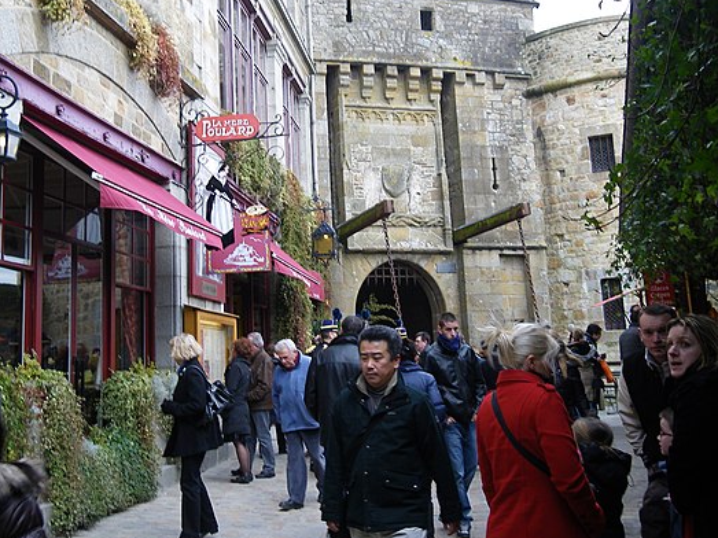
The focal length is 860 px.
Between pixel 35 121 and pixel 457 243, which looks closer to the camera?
pixel 35 121

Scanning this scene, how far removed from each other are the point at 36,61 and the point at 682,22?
17.1 feet

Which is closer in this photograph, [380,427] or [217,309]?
[380,427]

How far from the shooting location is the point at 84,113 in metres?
7.44

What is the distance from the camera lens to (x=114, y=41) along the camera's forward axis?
8.23 meters

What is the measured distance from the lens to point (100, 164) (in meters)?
7.02

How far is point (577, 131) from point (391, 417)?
798 inches

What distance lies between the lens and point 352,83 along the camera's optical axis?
2131cm

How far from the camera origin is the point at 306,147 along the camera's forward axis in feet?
63.7

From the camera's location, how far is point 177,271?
9.48 m

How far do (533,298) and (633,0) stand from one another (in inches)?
654

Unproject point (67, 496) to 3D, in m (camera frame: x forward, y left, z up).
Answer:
(6.23, 2.11, -1.65)

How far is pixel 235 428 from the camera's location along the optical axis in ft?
28.5

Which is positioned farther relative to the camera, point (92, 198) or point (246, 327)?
point (246, 327)

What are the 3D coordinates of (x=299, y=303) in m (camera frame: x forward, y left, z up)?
(15.53, 1.07, -0.63)

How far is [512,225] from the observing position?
2151cm

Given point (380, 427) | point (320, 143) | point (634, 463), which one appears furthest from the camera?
point (320, 143)

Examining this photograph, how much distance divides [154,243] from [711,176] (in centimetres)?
735

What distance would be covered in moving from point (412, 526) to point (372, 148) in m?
18.3

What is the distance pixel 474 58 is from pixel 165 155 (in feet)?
47.9

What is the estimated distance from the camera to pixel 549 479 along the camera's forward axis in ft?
10.0

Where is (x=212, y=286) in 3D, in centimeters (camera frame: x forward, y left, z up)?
(1059, 183, -21)

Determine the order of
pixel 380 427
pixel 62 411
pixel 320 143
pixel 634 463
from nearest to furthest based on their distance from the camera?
pixel 380 427 → pixel 62 411 → pixel 634 463 → pixel 320 143
